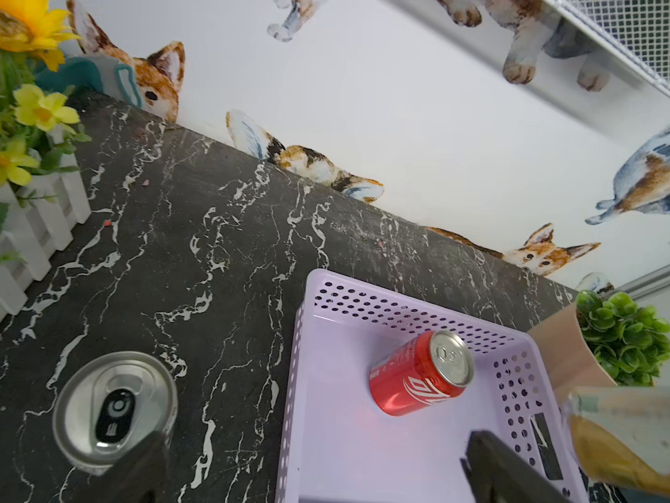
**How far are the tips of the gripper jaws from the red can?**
23.9 cm

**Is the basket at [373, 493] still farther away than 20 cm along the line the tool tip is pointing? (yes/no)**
no

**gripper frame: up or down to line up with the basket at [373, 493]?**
down

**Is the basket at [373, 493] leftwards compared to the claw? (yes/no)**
no

